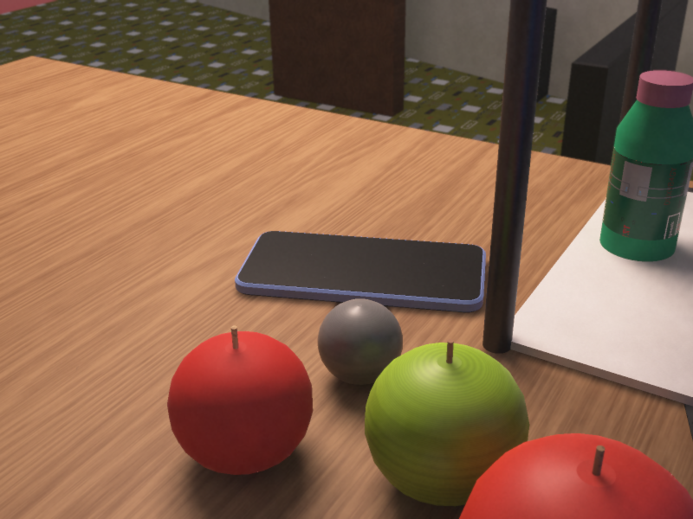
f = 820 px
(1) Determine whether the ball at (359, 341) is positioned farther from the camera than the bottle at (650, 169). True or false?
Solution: False.
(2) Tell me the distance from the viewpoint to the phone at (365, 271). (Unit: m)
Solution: 0.499
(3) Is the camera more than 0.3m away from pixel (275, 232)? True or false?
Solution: True.
